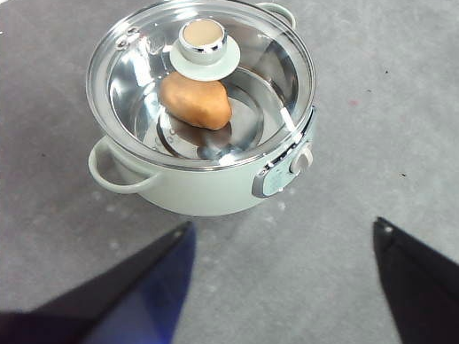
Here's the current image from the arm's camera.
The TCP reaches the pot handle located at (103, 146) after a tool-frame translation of 18.0 cm left, 6.4 cm down and 26.3 cm forward.
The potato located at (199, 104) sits 36.5 cm from the gripper's fingertips.
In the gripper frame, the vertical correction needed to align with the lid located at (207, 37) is 3.9 cm up.
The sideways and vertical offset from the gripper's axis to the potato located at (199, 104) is 9.9 cm left and 4.2 cm down.
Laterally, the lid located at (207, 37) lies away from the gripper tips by 7.3 cm left.
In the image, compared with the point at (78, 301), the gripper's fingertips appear higher.
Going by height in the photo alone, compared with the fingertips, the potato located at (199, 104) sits higher.
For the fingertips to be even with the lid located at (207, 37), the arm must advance 28.5 cm.
